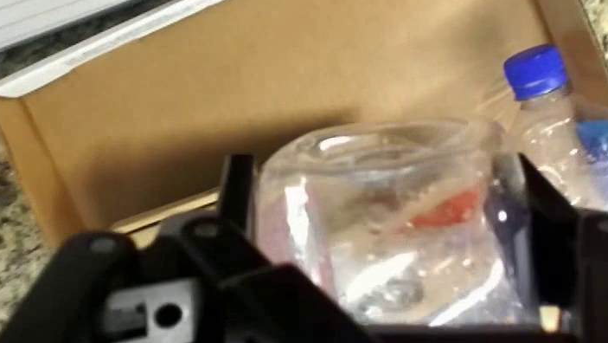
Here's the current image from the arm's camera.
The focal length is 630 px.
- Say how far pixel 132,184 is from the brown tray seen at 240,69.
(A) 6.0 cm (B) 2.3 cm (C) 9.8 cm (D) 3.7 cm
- (C)
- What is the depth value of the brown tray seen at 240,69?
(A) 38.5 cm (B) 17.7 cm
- (A)
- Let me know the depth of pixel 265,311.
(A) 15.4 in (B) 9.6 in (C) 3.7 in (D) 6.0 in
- (C)
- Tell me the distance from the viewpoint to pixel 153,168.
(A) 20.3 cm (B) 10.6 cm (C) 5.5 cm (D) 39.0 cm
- (D)
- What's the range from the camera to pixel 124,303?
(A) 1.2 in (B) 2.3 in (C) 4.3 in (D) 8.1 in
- (C)
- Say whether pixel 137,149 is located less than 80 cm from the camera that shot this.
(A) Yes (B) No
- (A)
